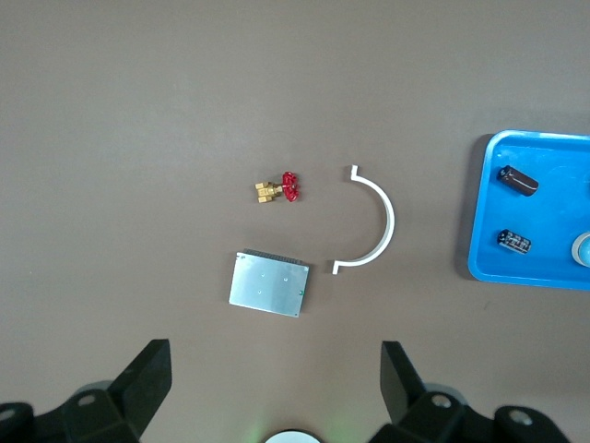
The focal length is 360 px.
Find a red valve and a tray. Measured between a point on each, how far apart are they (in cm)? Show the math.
Red valve: pixel (289, 179), depth ≈ 61.1 cm
Tray: pixel (549, 217), depth ≈ 64.2 cm
Difference across the image ≈ 47.4 cm
Depth difference = 64.2 - 61.1 = 3.1 cm
Total distance = √(difference across the image² + depth difference²) = √(47.4² + 3.1²) = 47.5 cm
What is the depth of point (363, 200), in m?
0.65
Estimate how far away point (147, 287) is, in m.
0.69
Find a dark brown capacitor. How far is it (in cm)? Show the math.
Pixel: (509, 175)
Edge pixels: (499, 170), (535, 190)
Apparent size = √((535 - 499)² + (190 - 170)²) = 41 px
Real size ≈ 6.7 cm
Distance = focal length · real size / apparent size = 360 · 6.7 / 41 = 58.8 cm
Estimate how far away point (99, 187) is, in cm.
66.5
